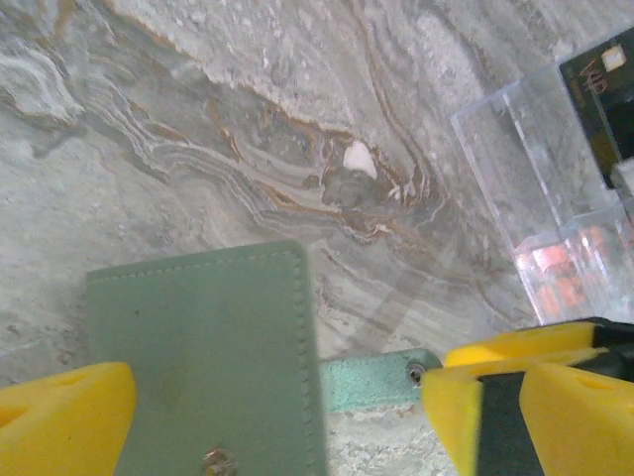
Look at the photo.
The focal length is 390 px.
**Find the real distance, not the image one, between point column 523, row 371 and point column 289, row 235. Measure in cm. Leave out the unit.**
10.1

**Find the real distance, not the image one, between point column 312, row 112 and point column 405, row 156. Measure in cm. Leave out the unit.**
6.2

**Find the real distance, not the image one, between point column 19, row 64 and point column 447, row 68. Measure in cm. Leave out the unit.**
22.7

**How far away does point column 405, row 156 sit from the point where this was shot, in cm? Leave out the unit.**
21.8

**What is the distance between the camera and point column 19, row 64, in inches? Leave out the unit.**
5.0

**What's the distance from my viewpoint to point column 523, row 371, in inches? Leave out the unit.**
4.7

